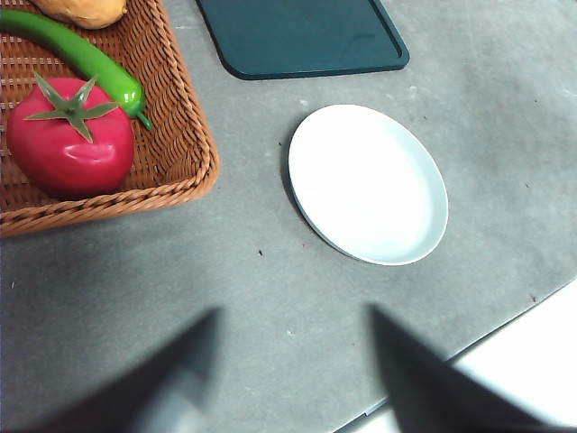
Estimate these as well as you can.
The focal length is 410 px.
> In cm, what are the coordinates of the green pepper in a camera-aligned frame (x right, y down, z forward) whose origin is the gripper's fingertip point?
-20.4, -17.9, 20.6
